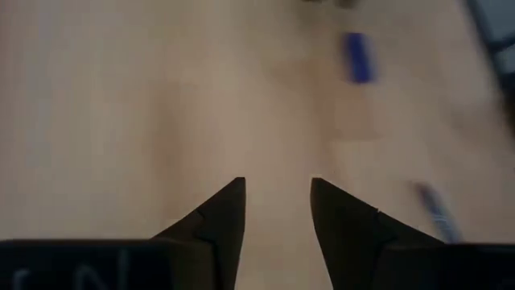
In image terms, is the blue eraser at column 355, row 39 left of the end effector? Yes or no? no
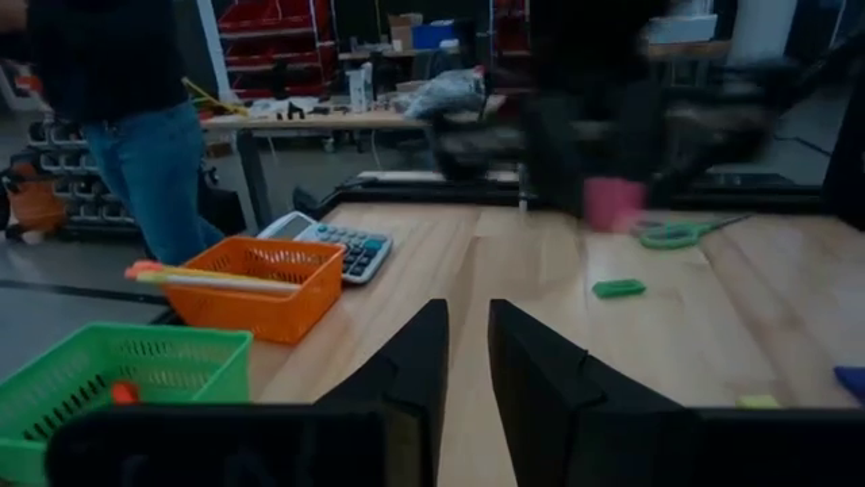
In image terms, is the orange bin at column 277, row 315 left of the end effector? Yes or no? yes
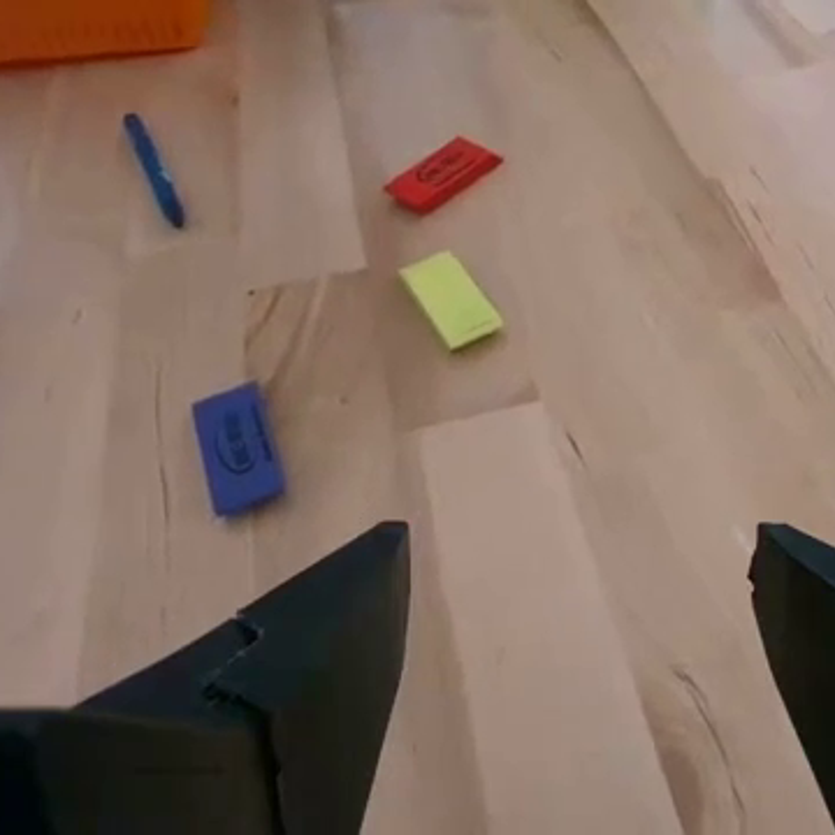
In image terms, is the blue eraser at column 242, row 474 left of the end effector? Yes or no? yes
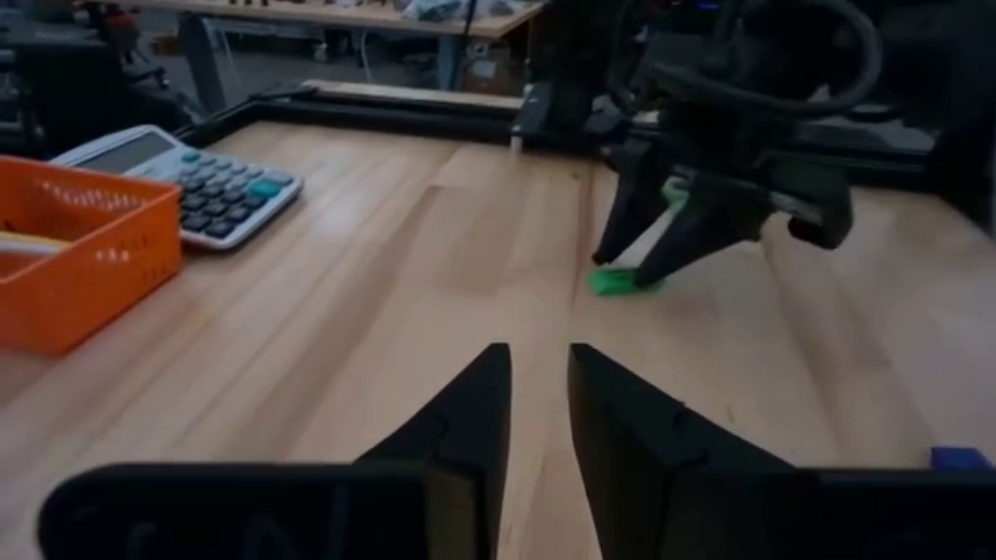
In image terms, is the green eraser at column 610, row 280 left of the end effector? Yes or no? no
